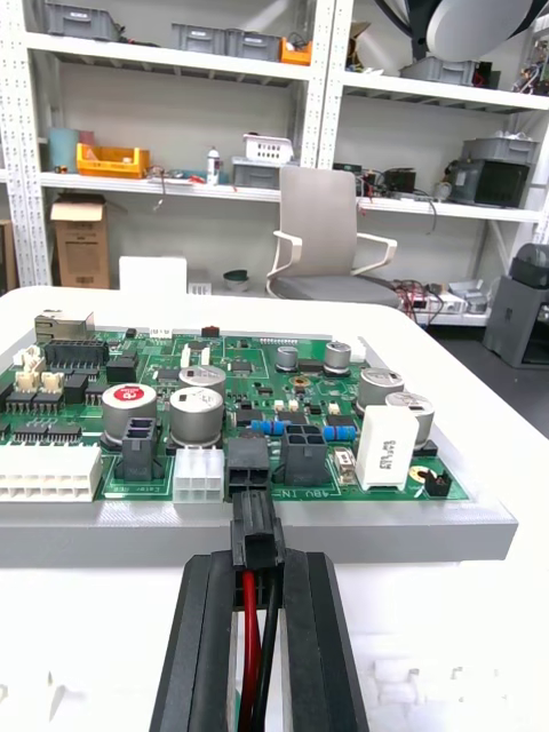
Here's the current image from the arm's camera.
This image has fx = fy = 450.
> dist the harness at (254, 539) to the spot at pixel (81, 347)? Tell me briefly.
About 0.143 meters apart.
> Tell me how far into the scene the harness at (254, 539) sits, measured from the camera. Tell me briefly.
About 0.109 meters.
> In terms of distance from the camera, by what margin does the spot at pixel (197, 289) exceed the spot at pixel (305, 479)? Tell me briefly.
Roughly 2.443 meters.
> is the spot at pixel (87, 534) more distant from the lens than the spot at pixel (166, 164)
no
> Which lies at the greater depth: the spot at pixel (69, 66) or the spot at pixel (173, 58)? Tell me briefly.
The spot at pixel (69, 66) is farther.
